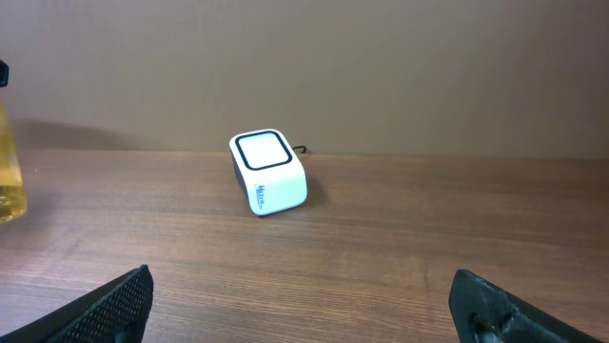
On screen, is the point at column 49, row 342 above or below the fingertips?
below
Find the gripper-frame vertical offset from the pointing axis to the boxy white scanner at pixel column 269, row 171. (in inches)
down: 4.4
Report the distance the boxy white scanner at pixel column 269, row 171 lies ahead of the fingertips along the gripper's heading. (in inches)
13.0
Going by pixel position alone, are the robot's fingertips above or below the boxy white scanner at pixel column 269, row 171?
below
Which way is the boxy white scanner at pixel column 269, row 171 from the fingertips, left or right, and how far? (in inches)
left: 1.9
